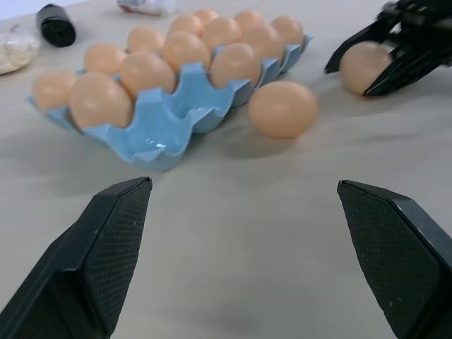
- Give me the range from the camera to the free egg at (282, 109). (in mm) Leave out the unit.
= 186
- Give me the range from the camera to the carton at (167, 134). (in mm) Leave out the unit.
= 193
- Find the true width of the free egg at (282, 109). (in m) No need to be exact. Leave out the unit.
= 0.05
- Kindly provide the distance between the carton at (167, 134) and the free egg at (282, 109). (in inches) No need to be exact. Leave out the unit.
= 3
